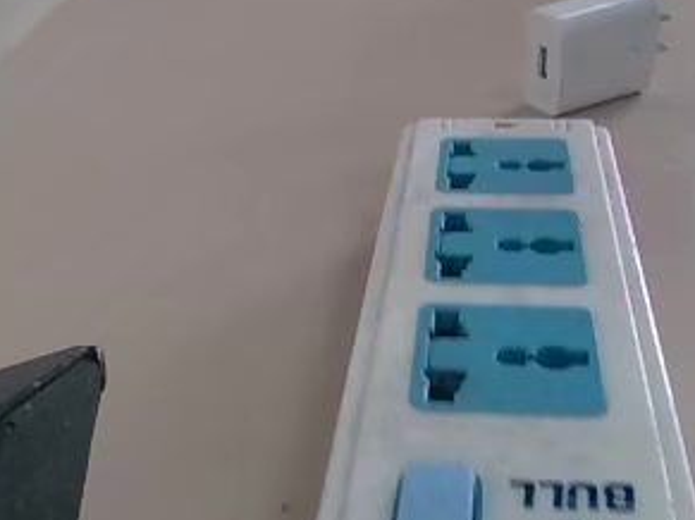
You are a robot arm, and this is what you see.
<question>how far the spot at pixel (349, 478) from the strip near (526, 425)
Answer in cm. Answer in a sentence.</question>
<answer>A straight line from the spot at pixel (349, 478) to the strip near (526, 425) would be 2.9 cm long.</answer>
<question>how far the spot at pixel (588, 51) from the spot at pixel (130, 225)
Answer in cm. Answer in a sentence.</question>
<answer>A straight line from the spot at pixel (588, 51) to the spot at pixel (130, 225) would be 16.8 cm long.</answer>
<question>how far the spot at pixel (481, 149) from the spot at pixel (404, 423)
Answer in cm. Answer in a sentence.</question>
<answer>A straight line from the spot at pixel (481, 149) to the spot at pixel (404, 423) would be 10.4 cm long.</answer>
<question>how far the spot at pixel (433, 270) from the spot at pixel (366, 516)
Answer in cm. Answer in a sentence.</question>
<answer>A straight line from the spot at pixel (433, 270) to the spot at pixel (366, 516) would be 6.7 cm long.</answer>
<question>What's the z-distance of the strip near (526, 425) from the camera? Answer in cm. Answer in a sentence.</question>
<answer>Relative to the camera, the strip near (526, 425) sits at a depth of 14.7 cm.</answer>
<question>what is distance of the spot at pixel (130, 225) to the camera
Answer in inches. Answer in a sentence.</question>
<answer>The spot at pixel (130, 225) has a depth from the camera of 11.8 in.</answer>
